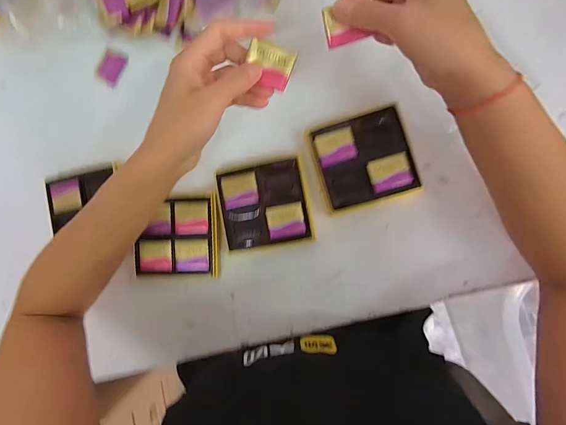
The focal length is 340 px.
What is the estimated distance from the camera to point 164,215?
1.242ft

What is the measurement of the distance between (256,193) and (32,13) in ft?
1.155

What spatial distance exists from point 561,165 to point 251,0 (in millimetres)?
337

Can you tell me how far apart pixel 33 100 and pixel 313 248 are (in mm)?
421

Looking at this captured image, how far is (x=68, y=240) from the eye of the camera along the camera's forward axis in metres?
0.279

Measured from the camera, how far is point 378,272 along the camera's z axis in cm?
39.8

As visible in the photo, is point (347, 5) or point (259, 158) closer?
point (347, 5)

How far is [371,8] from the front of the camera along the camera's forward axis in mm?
265

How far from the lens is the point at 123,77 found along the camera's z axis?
41.3 cm

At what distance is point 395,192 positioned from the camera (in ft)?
1.238

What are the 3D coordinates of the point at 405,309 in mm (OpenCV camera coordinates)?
(130, 106, 398)

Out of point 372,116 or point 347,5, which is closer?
point 347,5

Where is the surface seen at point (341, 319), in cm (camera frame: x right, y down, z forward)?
(6.2, 12.0, 40.0)

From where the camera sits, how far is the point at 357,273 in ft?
1.309

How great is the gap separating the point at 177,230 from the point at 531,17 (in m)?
0.434

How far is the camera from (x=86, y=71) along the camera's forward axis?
411mm

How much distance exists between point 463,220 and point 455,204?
1.8cm

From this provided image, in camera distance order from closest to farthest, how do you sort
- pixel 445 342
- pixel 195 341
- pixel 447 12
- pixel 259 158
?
1. pixel 447 12
2. pixel 259 158
3. pixel 195 341
4. pixel 445 342

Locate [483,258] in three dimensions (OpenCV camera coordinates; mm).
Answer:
(206, 48, 394)

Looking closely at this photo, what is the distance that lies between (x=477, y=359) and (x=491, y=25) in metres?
0.694

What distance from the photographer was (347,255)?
1.303ft

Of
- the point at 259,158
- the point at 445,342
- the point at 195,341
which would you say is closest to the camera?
the point at 259,158

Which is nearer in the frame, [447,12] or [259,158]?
[447,12]
